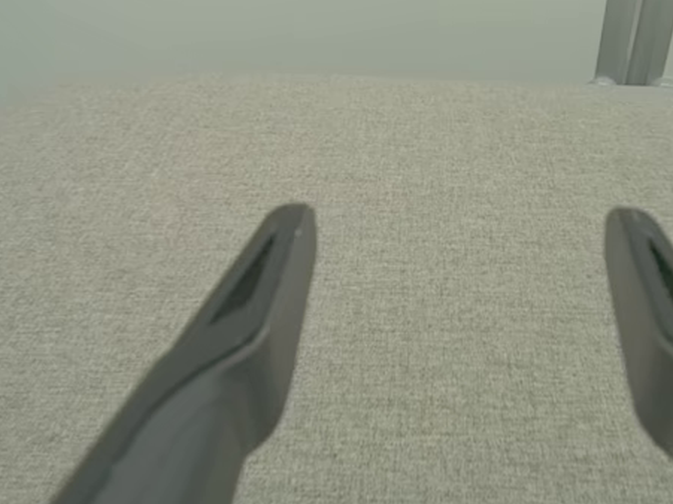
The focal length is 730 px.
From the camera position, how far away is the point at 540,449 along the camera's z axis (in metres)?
0.224

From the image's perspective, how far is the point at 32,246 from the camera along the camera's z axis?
1.075 feet

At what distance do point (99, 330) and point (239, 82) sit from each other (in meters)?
0.227

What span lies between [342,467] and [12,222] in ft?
0.668

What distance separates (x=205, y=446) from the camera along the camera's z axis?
75mm

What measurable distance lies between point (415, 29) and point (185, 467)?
71.9 cm

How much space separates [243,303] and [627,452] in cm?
17.4

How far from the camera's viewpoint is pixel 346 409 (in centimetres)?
24.3

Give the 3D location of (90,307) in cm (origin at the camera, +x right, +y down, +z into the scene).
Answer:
(-9.1, 2.0, 29.1)

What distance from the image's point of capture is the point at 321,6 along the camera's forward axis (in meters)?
0.735

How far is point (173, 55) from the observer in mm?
784

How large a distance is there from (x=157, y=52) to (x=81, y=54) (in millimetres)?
80

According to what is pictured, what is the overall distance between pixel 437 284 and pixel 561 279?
4.9 centimetres

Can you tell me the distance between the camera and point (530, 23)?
0.723 m

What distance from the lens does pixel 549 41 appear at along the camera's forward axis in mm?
731

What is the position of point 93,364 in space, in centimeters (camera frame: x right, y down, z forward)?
(-8.3, 3.8, 26.8)

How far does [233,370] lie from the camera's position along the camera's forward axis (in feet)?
0.262

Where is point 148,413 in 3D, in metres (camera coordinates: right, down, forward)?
(-0.018, 0.016, 0.075)
